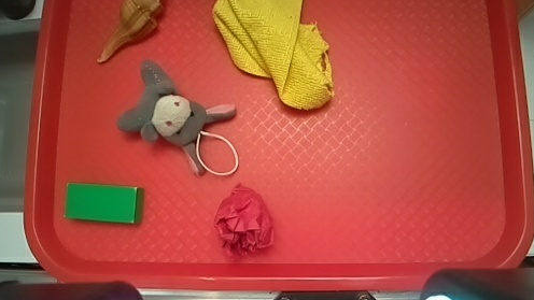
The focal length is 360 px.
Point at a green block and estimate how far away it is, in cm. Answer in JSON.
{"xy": [103, 203], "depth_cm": 30.0}
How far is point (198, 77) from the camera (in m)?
0.321
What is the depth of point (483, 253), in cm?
30.3
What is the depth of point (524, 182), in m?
0.293
